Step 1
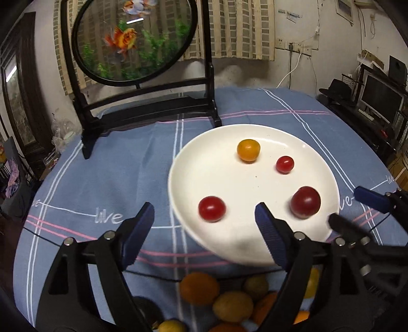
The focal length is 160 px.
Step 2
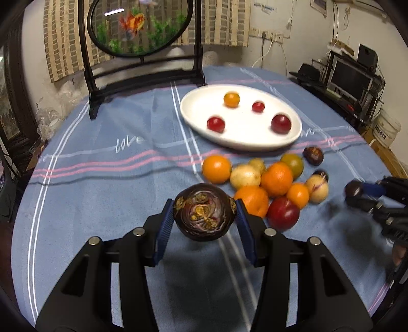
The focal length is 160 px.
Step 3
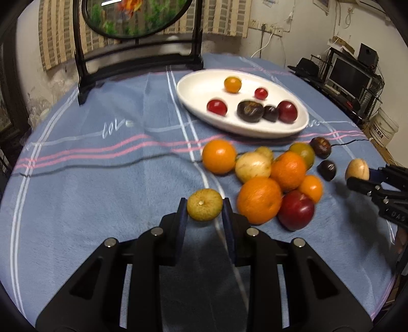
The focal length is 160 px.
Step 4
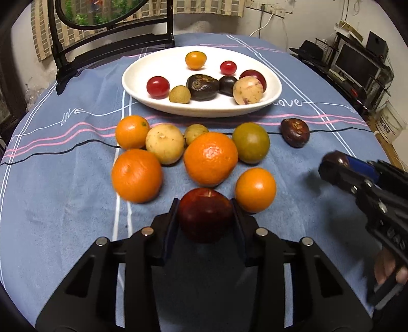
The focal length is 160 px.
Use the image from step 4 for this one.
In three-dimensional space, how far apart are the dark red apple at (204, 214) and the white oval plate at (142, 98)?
roughly 13.5 cm
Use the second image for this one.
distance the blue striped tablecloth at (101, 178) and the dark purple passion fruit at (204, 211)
roughly 18.7 cm
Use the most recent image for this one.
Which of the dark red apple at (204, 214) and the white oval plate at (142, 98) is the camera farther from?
the white oval plate
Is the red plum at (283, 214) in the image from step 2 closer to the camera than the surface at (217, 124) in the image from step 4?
yep
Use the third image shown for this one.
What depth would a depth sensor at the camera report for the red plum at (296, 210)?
roughly 11.9 cm
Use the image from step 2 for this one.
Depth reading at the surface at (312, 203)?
roughly 18.2 cm
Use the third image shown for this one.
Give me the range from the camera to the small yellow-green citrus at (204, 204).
roughly 10.5 cm
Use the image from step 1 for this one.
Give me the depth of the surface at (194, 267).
roughly 14.7 cm
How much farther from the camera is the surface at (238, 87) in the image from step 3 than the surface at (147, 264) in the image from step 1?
15.2 cm
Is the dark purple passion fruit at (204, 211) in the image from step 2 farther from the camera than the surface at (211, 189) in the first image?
nope
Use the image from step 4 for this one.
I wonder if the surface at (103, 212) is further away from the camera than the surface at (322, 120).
nope
